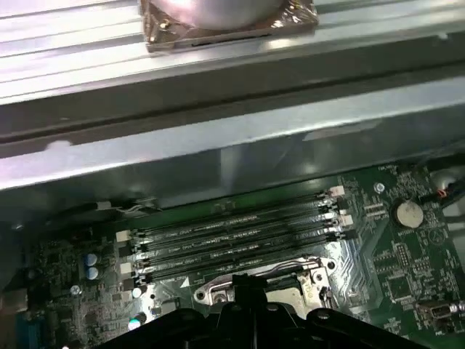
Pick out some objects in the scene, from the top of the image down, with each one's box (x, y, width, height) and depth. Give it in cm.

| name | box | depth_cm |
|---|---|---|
| green motherboard | [34, 164, 431, 184] | 20.0 |
| silver round metal object | [374, 182, 11, 12] | 21.9 |
| black memory slot | [137, 194, 183, 43] | 21.1 |
| silver round metal object | [395, 201, 29, 27] | 21.2 |
| black memory slot | [140, 210, 186, 42] | 20.5 |
| black memory slot | [150, 233, 178, 47] | 20.8 |
| silver round metal object | [84, 253, 14, 14] | 19.4 |
| silver round metal object | [86, 267, 13, 13] | 19.2 |
| silver round metal object | [70, 285, 12, 12] | 19.7 |
| silver round metal object | [132, 287, 10, 12] | 19.2 |
| silver round metal object | [213, 294, 14, 9] | 19.6 |
| silver round metal object | [128, 318, 13, 13] | 18.8 |

